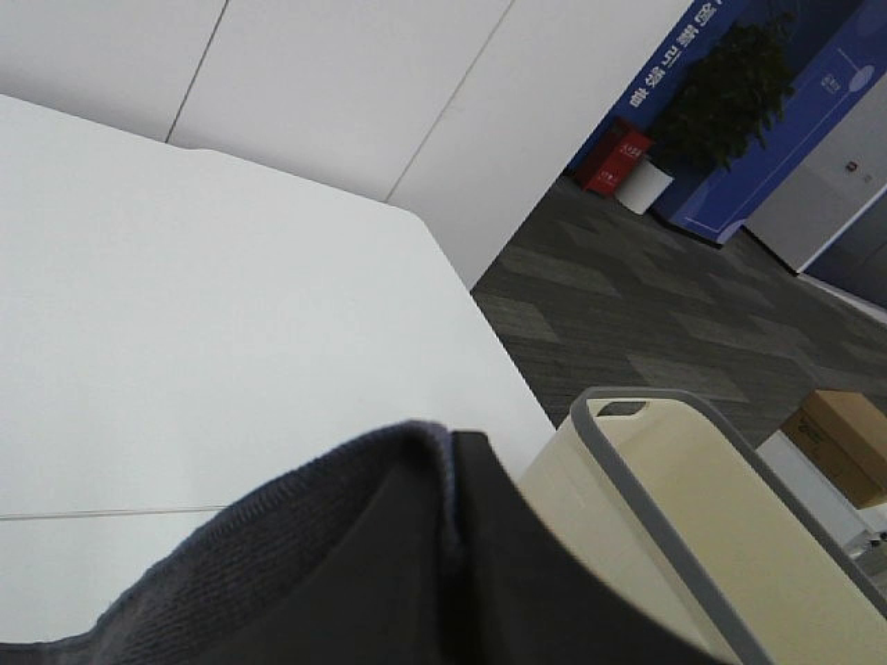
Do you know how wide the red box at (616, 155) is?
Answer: 32.7cm
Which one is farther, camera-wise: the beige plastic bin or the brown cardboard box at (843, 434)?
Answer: the brown cardboard box
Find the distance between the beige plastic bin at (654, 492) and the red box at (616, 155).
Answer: 445.7cm
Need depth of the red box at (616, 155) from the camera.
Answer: 488.9cm
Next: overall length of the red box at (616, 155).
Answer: 52.5cm
